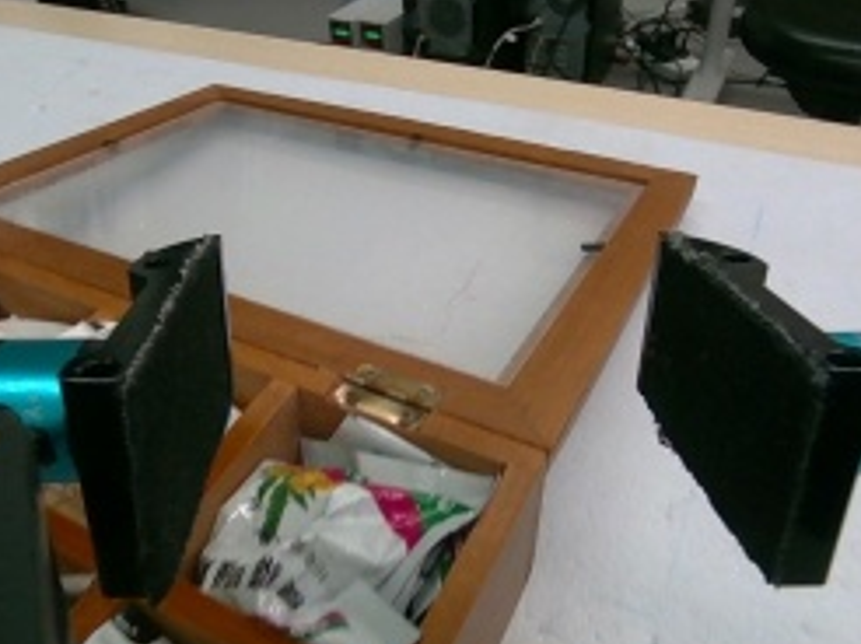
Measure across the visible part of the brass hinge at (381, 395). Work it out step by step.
Real size ≈ 2.4 cm
Opposite edges: (341, 382), (431, 412)
Size in the image = √((431 − 341)² + (412 − 382)²) = 95 px
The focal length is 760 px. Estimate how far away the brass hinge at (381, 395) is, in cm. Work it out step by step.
Distance from the camera = focal length × real size / size in the image = 760 × 2.4 / 95 = 19.2 cm
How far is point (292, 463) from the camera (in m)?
0.193
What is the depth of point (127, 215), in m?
0.333
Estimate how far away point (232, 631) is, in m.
0.144
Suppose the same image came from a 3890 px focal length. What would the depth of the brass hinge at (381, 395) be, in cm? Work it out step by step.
Distance from the camera = focal length × real size / size in the image = 3890 × 2.4 / 95 = 98.3 cm
